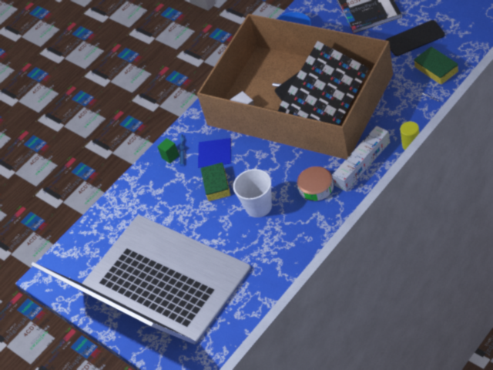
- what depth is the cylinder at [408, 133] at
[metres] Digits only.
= 2.61
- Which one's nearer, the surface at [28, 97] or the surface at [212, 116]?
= surface at [212, 116]
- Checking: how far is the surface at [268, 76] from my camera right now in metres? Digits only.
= 2.90
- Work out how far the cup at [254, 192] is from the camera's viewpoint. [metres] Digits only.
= 2.64
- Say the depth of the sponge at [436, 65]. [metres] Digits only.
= 2.78
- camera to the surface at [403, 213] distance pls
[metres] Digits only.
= 2.37
